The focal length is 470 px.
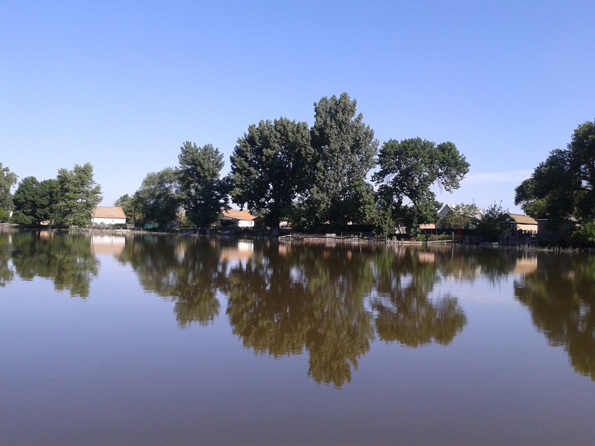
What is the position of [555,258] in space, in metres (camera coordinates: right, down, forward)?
(18.24, 2.55, 33.47)

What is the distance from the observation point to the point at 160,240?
52.4m

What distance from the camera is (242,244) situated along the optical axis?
49438mm

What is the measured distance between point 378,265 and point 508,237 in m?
33.5

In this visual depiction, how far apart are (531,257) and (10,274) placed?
33.2 metres

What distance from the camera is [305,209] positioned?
187 ft

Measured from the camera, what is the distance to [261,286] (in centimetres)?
1719

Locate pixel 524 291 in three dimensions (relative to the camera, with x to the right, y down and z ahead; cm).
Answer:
(841, 253, 1752)

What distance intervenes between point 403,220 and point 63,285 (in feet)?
144

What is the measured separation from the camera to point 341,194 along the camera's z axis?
54062 mm

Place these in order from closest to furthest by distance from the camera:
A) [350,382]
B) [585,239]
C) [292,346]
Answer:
[350,382] → [292,346] → [585,239]

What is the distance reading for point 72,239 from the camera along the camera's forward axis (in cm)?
4941

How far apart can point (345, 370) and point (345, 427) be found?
2231 mm

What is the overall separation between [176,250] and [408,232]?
2954 cm

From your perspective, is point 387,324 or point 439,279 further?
point 439,279

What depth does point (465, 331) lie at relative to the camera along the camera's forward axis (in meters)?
11.2

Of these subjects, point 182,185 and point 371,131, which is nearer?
point 371,131

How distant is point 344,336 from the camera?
33.8 feet

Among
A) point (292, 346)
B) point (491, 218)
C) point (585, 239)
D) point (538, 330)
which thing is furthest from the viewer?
point (491, 218)

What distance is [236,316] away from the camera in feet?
39.4

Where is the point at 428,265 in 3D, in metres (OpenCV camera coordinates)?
(7.56, 2.44, 27.25)

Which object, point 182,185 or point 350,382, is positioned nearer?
point 350,382

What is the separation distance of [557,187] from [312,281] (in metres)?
33.7
